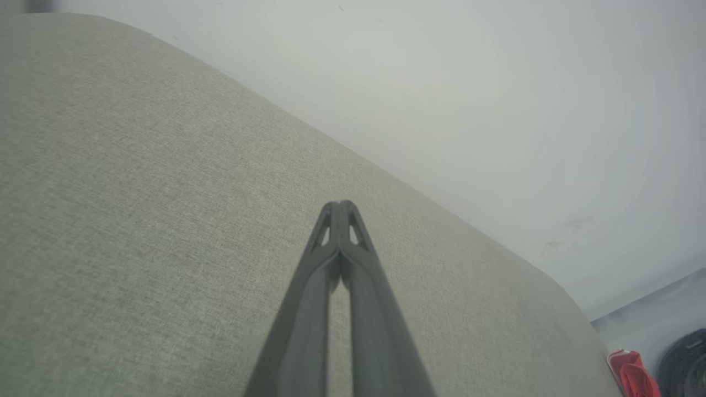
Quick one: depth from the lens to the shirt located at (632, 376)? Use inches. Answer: 16.1in or so.
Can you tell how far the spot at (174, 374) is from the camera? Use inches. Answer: Approximately 5.5in.
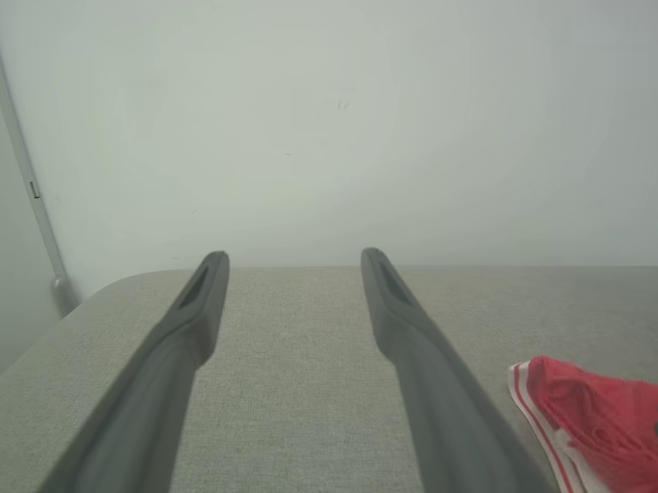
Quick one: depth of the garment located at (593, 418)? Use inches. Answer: 9.6in or so.
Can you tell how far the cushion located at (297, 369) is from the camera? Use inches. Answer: Approximately 13.0in.
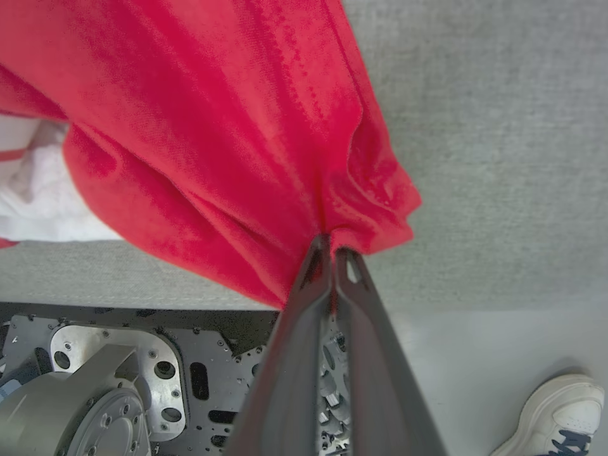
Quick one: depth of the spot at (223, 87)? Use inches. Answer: 3.9in or so.
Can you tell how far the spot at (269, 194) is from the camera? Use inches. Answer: Approximately 4.3in.
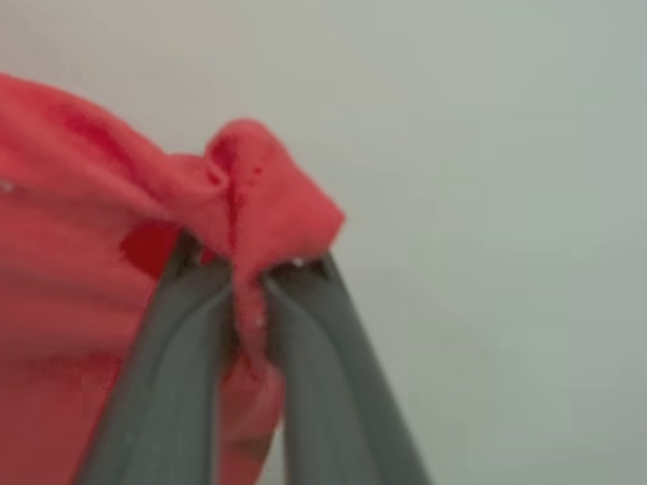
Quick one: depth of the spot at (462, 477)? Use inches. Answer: 16.0in or so.
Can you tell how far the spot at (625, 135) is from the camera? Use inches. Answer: Approximately 11.2in.
